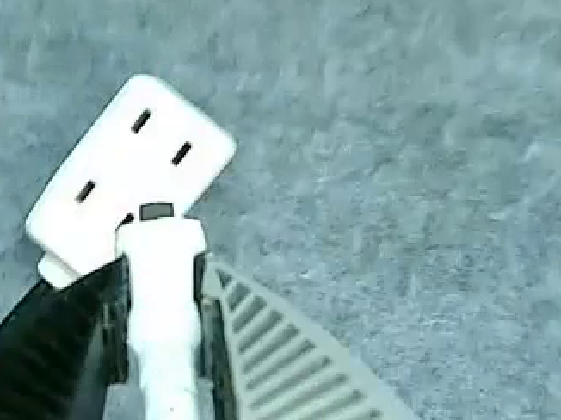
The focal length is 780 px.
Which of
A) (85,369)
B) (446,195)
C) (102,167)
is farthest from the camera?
(446,195)

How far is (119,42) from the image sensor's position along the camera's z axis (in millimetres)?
189

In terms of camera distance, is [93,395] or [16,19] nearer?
[93,395]

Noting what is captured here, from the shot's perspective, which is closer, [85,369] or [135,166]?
[85,369]

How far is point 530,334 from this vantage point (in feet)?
0.758

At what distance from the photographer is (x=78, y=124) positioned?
0.633ft

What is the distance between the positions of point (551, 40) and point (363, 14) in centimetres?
4.9

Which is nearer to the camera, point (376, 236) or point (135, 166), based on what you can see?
point (135, 166)

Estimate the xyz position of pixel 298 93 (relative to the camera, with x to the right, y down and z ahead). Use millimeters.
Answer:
(5, -30, 200)

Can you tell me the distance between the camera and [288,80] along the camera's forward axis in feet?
0.653

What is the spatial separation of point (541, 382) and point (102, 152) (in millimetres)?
143

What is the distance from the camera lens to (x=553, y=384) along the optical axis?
23.7 cm

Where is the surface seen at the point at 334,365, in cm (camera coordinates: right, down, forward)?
(0.7, 2.0, 10.5)

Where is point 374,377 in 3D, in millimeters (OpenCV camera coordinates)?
(12, 21, 102)

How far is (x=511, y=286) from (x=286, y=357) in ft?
0.441

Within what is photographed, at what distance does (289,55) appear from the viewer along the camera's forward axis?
19.8cm

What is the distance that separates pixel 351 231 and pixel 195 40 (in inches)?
2.60

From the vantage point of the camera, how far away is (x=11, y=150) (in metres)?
0.191

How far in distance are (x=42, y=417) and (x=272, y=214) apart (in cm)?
12.1

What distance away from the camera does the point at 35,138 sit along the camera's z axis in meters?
0.192

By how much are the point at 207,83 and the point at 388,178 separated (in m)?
0.054

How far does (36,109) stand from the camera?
190mm

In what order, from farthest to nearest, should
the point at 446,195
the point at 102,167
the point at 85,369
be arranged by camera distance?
the point at 446,195 → the point at 102,167 → the point at 85,369
